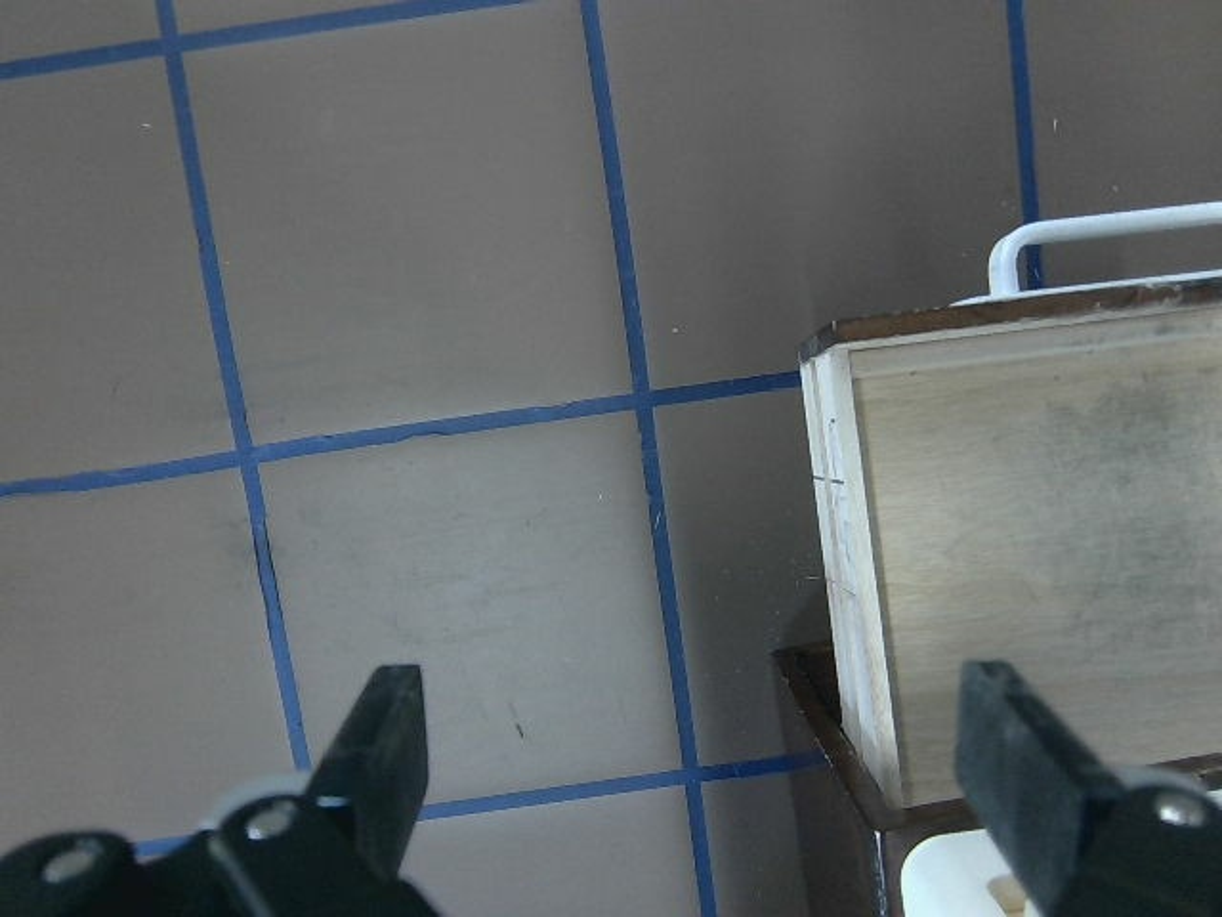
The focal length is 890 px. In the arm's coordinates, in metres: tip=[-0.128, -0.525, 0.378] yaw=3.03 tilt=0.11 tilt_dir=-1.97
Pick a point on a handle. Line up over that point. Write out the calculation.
Handle: at (1194, 214)
Going straight down, the gripper lands at: (640, 457)
Offset right in the picture: about 0.237 m
Offset up in the picture: about 0.116 m
Picture right, in the arm's axes = (cos(yaw), sin(yaw)) = (cos(3.03), sin(3.03)) = (-0.994, 0.111)
Picture up, in the arm's axes = (-sin(yaw), cos(yaw)) = (-0.111, -0.994)
Move = offset right * picture right + offset up * picture up = 0.237 * (-0.994, 0.111) + 0.116 * (-0.111, -0.994) = (-0.248, -0.089) m
Goal = tip + move = (-0.128, -0.525) + (-0.248, -0.089) = (-0.376, -0.614) m
Length of the move = sqrt((-0.248)^2 + (-0.089)^2) = 0.263 m
Lined up already (within 0.02 m)? 0.263 >= 0.02, so no
